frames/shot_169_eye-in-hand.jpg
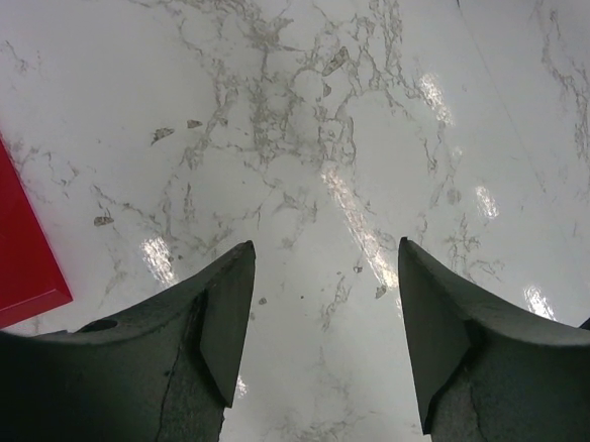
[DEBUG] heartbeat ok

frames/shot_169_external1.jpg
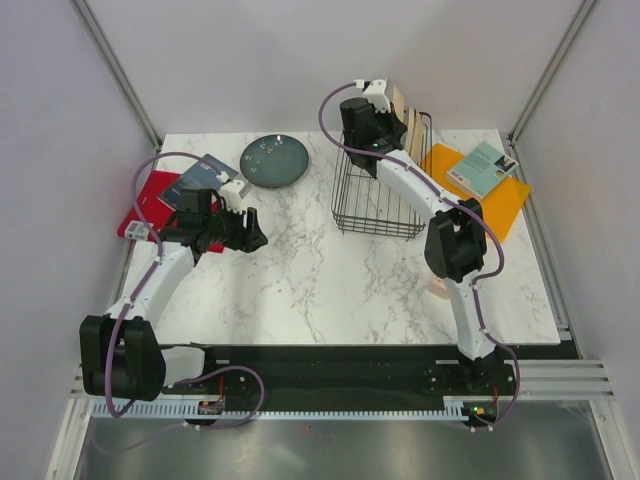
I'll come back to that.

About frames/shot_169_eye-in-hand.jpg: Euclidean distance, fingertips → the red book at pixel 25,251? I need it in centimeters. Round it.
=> Close to 18 cm.
